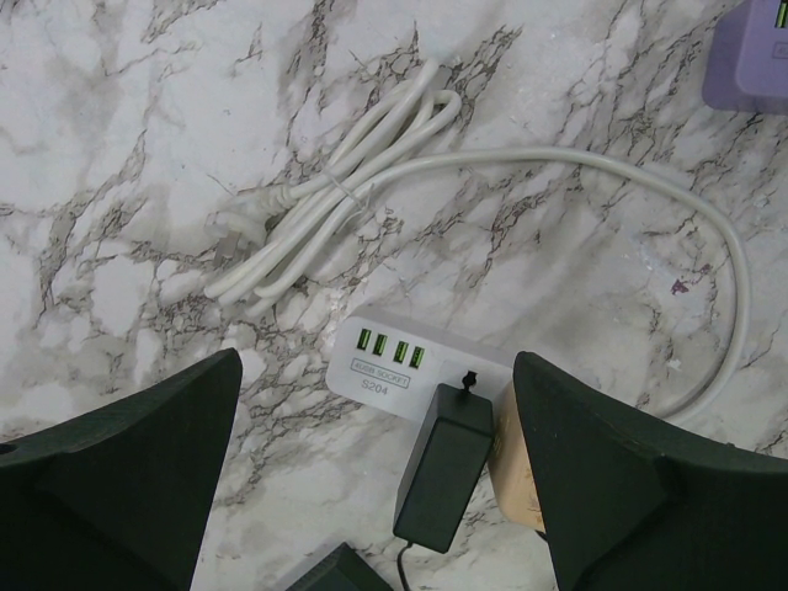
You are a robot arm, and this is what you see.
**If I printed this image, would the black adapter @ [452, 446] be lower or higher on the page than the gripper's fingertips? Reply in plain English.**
In the image, the black adapter @ [452, 446] appears lower than the gripper's fingertips.

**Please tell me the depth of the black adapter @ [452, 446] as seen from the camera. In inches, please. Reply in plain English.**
The black adapter @ [452, 446] sits 9.0 inches from the camera.

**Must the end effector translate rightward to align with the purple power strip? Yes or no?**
Yes

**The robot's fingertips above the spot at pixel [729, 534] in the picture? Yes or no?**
Yes.

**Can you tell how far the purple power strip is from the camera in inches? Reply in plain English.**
As far as I can tell, the purple power strip is 8.9 inches from the camera.

